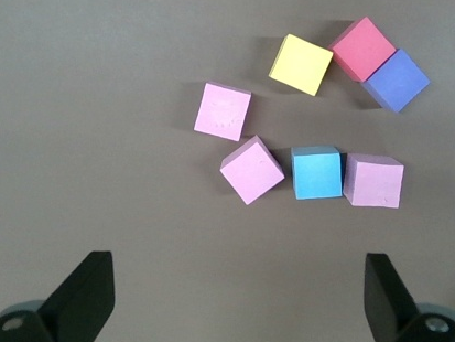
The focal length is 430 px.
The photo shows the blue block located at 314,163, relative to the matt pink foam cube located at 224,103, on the right.
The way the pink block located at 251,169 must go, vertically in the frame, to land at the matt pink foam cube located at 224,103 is up.
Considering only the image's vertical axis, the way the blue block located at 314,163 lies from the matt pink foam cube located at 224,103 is down.
